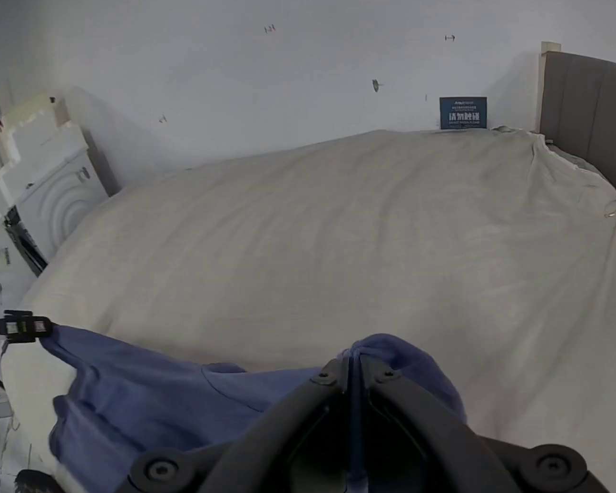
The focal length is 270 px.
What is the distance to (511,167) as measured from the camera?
19.14 inches

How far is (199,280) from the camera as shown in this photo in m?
0.49

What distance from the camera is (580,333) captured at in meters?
0.19

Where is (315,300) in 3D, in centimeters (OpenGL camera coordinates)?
(0.9, -7.7, -38.6)

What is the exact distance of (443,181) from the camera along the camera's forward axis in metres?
0.52

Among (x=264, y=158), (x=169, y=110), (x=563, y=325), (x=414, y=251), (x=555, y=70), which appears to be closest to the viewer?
(x=563, y=325)

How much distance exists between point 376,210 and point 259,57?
783mm

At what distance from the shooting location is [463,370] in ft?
0.79

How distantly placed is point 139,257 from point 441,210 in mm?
713

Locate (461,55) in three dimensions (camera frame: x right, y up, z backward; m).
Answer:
(0.478, 0.647, -0.648)

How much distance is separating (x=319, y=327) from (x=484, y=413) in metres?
0.23

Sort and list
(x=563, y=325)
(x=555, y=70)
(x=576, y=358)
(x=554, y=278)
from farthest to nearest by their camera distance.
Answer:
1. (x=555, y=70)
2. (x=554, y=278)
3. (x=563, y=325)
4. (x=576, y=358)

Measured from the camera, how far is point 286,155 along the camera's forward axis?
35.66 inches

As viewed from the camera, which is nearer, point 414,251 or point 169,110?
point 414,251

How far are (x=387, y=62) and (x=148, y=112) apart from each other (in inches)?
43.88

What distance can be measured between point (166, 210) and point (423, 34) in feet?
3.33

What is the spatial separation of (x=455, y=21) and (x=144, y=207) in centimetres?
126.3

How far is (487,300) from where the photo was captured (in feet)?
0.95

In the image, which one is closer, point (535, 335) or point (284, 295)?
point (535, 335)

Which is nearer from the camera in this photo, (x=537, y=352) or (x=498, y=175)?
(x=537, y=352)

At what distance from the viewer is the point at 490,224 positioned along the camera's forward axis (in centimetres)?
38.0

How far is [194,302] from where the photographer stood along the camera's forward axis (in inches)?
17.70

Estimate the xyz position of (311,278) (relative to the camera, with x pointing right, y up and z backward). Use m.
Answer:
(0.005, -0.050, -0.418)
